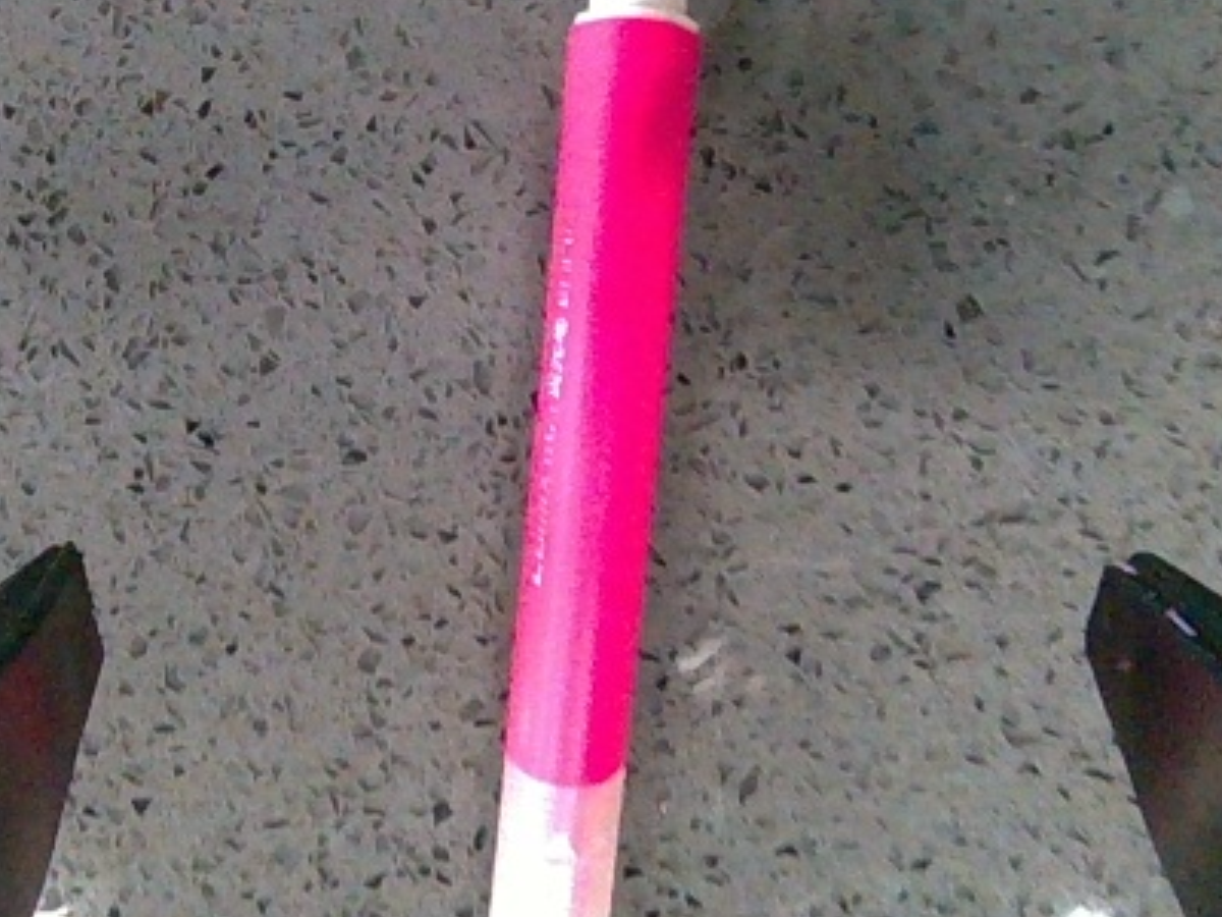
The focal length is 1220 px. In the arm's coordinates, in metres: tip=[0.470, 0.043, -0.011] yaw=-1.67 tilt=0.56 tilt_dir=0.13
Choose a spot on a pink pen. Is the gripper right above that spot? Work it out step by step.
Pink pen: at (636, 41)
Where the gripper would land: (590, 516)
Gap right in the picture ≈ 0.005 m
Gap up in the picture ≈ 0.055 m
Picture right, in the arm's axes = (cos(yaw), sin(yaw)) = (cos(-1.67), sin(-1.67)) = (-0.099, -0.995)
Picture up, in the arm's axes = (-sin(yaw), cos(yaw)) = (0.995, -0.099)
Move = gap right × picture right + gap up × picture up = 0.005 × (-0.099, -0.995) + 0.055 × (0.995, -0.099) = (0.054, -0.010) m
Goal = tip + move = (0.470, 0.043) + (0.054, -0.010) = (0.524, 0.033) m
Distance to move = √(0.054² + (-0.010)²) = 0.055 m
Lined up (within 0.02 m)? 0.055 ≥ 0.02, so no
